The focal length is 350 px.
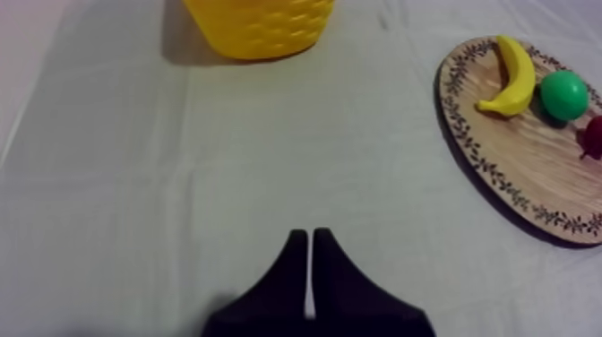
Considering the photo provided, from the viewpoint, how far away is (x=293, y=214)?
0.300 m

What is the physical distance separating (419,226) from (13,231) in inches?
16.64

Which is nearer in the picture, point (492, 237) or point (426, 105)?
point (492, 237)

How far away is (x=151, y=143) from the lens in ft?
1.110

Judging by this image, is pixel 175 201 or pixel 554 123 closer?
pixel 175 201

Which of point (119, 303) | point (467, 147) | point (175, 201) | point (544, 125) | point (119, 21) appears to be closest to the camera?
point (119, 303)

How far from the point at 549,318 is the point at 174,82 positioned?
477 mm

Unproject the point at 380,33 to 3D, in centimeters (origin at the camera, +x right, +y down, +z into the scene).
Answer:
(10.8, -18.7, 43.6)

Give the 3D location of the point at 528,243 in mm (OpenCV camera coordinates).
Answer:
(223, 71, 282)

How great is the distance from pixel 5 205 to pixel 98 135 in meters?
0.149

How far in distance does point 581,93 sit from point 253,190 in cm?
40.6

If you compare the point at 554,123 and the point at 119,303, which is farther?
the point at 554,123

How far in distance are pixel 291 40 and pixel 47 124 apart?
329mm

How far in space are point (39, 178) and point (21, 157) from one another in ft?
0.193

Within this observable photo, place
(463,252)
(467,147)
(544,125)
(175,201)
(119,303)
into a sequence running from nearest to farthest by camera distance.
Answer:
(119,303) → (463,252) → (175,201) → (467,147) → (544,125)

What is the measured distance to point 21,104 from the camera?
375 mm

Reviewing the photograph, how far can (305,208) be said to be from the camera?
0.994 ft

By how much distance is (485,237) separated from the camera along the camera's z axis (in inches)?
11.32

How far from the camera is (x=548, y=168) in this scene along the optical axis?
32.5 centimetres

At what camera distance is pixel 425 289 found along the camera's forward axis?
264 mm

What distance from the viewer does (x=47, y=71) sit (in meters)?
0.410

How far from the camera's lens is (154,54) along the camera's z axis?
414mm

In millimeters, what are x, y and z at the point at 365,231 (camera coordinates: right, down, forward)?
(56, 52, 293)
